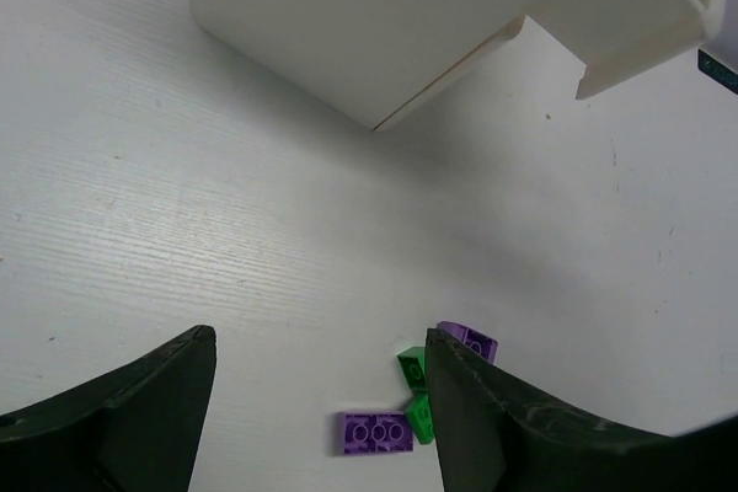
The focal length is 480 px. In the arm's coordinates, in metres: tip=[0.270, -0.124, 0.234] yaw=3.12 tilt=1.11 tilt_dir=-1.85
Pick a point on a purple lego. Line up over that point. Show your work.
Purple lego: at (367, 432)
Going straight down, the gripper lands at: (187, 352)
Gap right in the picture ≈ 0.134 m
Gap up in the picture ≈ -0.060 m
Picture right, in the arm's axes = (cos(yaw), sin(yaw)) = (cos(3.12), sin(3.12)) = (-1.000, 0.022)
Picture up, in the arm's axes = (-sin(yaw), cos(yaw)) = (-0.022, -1.000)
Move = gap right · picture right + gap up · picture up = 0.134 · (-1.000, 0.022) + (-0.060) · (-0.022, -1.000) = (-0.133, 0.063) m
Target = tip + move = (0.270, -0.124) + (-0.133, 0.063) = (0.137, -0.061) m
Length of the move = √((-0.133)² + 0.063²) = 0.147 m
Lined up before the move (within 0.02 m)? 0.147 ≥ 0.02, so no
